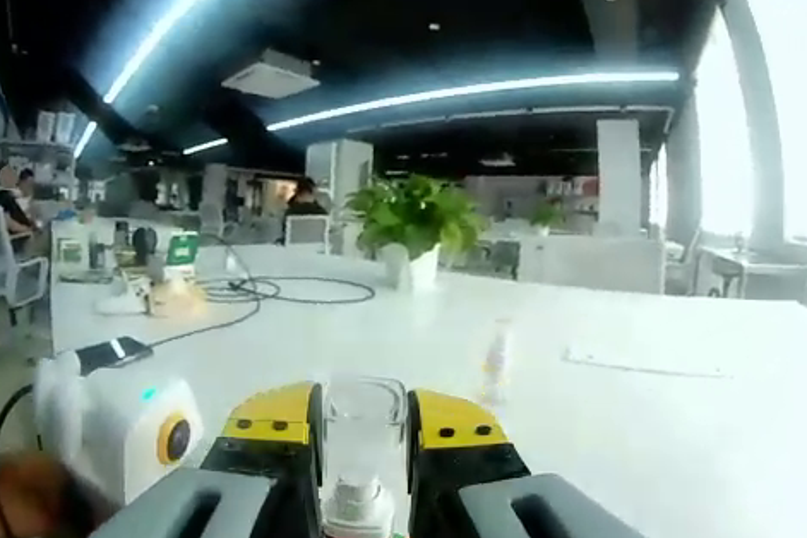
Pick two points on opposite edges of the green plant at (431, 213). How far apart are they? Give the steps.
Physical size ~ 28.9 cm
Opposite edges: (363, 224), (473, 208)
Size in pixels = sqrt((473 - 363)**2 + (224 - 208)**2) = 111 px
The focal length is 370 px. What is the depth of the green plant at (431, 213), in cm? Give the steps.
Depth = focal length * physical size / size in pixels = 370 * 28.9 / 111 = 96.3 cm
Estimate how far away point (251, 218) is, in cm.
498.1
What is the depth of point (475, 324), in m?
0.683
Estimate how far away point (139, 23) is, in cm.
254.7
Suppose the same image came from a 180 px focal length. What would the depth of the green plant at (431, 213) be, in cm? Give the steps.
Depth = focal length * physical size / size in pixels = 180 * 28.9 / 111 = 46.9 cm
